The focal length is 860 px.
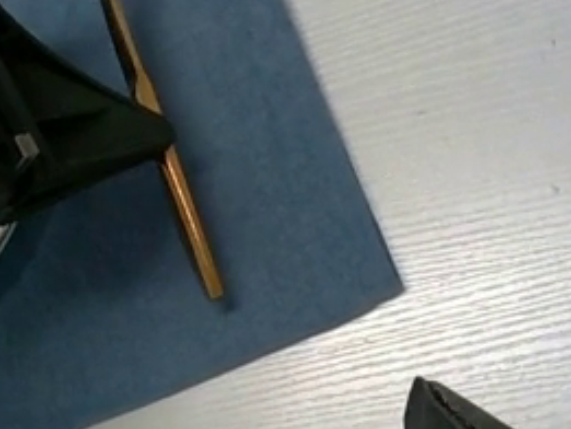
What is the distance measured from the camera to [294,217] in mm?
401

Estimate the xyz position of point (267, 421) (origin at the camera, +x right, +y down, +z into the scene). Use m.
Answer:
(-0.008, 0.093, 0.380)

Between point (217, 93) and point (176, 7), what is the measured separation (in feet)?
0.186

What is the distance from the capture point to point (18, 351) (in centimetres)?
42.9

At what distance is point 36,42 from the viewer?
0.357 meters

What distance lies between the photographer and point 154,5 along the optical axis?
460 mm

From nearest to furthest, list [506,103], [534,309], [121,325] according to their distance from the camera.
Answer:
1. [534,309]
2. [506,103]
3. [121,325]

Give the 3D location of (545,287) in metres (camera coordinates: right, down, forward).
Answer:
(0.106, 0.031, 0.360)

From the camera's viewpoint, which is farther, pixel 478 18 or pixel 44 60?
pixel 478 18

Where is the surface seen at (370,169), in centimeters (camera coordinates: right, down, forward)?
(3.8, -2.0, 39.9)

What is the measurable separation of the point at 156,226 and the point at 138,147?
2.19 inches

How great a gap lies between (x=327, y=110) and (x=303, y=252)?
69mm

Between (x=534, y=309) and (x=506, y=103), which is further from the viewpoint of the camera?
(x=506, y=103)

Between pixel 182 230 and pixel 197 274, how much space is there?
0.022 meters

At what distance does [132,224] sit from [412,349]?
15.3cm

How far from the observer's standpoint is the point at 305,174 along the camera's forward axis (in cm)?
40.6

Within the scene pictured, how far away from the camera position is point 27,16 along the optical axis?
48.6cm

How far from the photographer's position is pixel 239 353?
15.43 inches

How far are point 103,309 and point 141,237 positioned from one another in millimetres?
41

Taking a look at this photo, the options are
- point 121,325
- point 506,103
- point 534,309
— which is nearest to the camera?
point 534,309

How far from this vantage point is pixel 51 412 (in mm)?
413

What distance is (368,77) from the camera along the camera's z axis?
1.352 feet

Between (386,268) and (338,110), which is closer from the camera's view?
(386,268)
